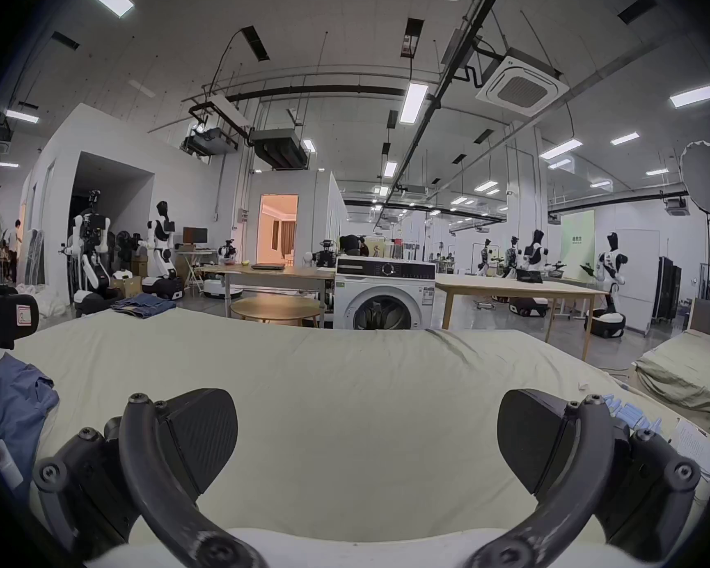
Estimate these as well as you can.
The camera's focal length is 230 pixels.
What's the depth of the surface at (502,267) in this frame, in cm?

545.5 cm

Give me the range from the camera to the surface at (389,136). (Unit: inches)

281.2 in

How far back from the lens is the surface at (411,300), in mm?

1324 mm

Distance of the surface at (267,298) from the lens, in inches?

77.4 in

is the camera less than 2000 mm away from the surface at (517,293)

Yes

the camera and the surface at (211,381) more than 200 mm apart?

Yes

